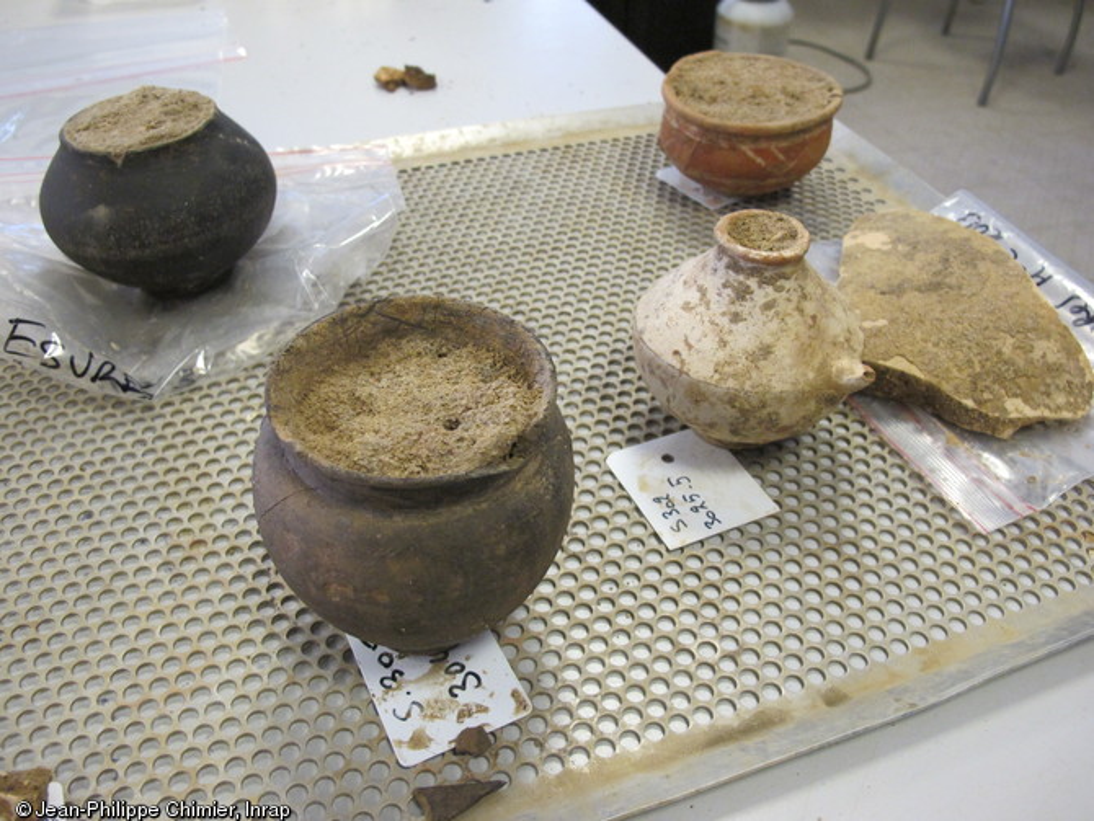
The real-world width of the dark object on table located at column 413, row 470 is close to twelve centimetres.
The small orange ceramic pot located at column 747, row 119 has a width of ten centimetres.
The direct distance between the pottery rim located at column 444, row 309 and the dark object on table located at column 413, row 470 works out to eight centimetres.
